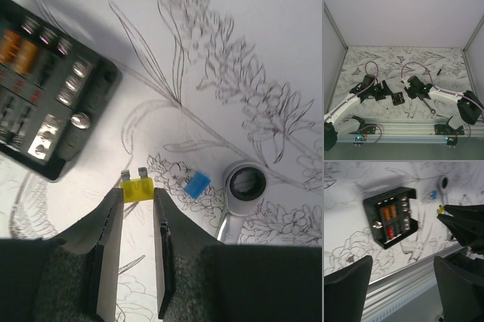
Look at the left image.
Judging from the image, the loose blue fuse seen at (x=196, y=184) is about 0.020 m long.
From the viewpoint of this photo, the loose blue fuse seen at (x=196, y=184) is 0.199 m away.
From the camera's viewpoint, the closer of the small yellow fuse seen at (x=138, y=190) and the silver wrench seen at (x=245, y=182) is the small yellow fuse.
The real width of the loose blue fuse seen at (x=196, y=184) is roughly 0.013 m.
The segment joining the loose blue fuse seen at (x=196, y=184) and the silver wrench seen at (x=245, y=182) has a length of 0.037 m.
